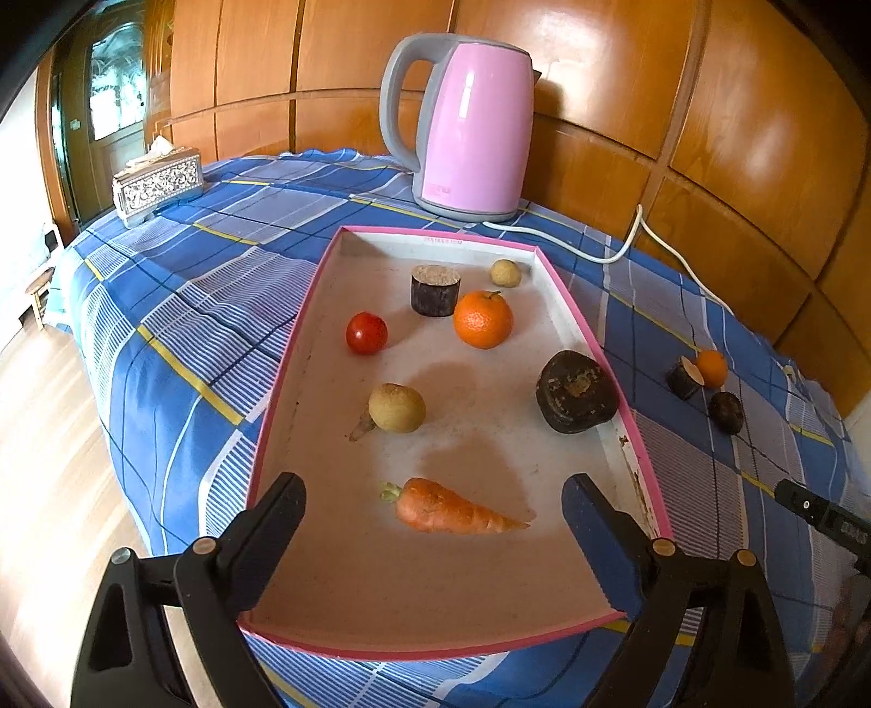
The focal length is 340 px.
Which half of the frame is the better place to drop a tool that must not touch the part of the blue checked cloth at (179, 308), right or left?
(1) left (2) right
(2) right
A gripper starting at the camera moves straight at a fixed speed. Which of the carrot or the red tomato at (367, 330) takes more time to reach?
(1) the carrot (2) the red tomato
(2) the red tomato
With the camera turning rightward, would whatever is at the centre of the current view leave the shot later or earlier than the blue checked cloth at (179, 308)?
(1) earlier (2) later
(2) later
